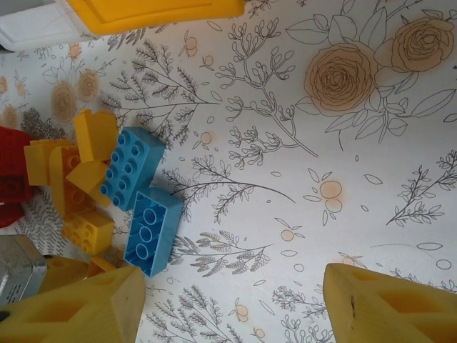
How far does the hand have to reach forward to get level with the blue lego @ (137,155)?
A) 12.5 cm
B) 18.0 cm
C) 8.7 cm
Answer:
A)
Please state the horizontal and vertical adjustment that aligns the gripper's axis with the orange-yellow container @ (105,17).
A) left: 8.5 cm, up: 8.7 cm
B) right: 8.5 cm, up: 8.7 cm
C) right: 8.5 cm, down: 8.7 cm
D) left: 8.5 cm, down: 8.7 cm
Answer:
A)
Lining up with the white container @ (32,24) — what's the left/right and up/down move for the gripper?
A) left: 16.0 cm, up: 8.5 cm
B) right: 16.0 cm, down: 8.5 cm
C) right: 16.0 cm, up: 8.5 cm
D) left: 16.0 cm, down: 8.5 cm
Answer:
A)
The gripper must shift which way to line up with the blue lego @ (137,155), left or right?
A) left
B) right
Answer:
A)
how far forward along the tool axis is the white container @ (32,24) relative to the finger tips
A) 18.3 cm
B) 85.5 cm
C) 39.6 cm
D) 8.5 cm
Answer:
A)
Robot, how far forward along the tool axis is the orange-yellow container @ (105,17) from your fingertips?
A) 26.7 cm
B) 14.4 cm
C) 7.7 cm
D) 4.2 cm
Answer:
B)
